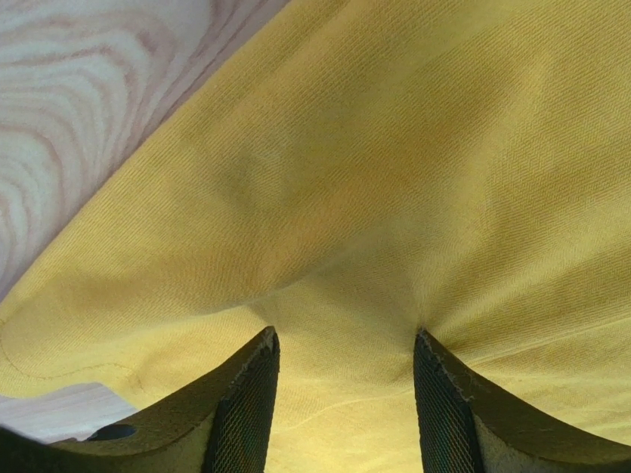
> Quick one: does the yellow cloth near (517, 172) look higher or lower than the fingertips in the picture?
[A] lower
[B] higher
[B] higher
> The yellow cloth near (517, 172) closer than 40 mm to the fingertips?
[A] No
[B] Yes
[A] No
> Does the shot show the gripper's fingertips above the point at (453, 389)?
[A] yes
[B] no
[A] yes
